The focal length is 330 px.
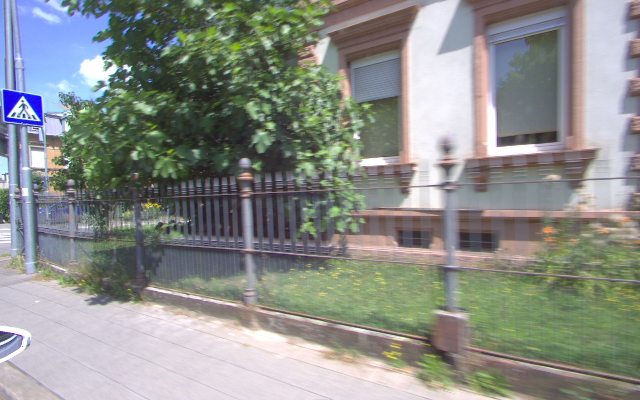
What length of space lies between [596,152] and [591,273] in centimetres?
155

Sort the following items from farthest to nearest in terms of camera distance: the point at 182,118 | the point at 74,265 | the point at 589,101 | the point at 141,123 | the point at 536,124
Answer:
the point at 74,265, the point at 536,124, the point at 589,101, the point at 182,118, the point at 141,123

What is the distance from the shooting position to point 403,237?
5.99m

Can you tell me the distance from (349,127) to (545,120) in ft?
10.3

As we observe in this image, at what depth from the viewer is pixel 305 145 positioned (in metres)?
4.65

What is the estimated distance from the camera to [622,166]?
14.1 ft

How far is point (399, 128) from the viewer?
6.21 meters

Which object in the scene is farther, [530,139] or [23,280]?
[23,280]

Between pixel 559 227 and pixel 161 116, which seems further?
pixel 559 227

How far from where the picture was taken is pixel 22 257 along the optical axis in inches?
281

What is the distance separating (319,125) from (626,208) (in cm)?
418

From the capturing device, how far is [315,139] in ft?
17.3

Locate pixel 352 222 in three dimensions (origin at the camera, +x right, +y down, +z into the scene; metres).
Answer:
(0.56, 0.27, 5.70)

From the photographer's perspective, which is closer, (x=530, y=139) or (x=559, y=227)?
(x=559, y=227)

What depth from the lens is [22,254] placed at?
7.57 m

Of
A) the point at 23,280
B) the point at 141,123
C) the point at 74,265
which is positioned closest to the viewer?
the point at 141,123

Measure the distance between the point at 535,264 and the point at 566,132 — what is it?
6.23 ft

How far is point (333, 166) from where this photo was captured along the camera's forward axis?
15.1 ft

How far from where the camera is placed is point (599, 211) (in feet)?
13.6

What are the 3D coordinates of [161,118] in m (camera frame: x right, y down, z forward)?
(-1.99, -1.05, 4.10)

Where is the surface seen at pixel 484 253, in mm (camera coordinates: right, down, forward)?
(2620, 725, 5230)

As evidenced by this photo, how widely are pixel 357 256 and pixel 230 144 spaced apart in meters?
3.05

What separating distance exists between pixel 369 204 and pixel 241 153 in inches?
109
